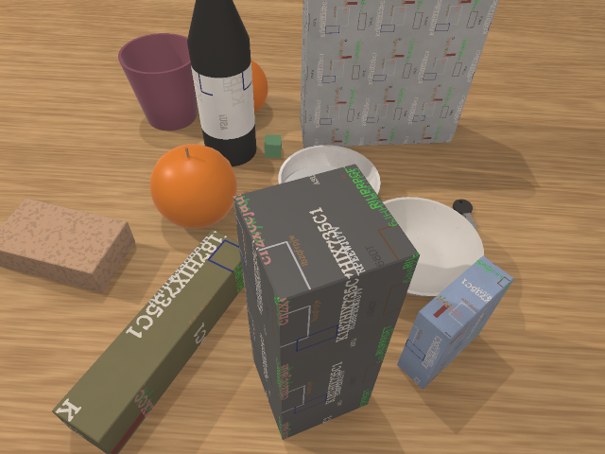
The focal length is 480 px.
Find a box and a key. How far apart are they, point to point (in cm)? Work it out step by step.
Box: at (453, 321), depth ≈ 32.4 cm
Key: at (464, 210), depth ≈ 50.6 cm
Difference in the image plane ≈ 10.7 cm
Depth difference = 50.6 - 32.4 = 18.2 cm
Straight-line distance = √(difference in the image plane² + depth difference²) = √(10.7² + 18.2²) = 21.1 cm
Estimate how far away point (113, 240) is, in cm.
43.3
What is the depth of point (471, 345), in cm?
40.8
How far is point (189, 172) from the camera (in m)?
0.43
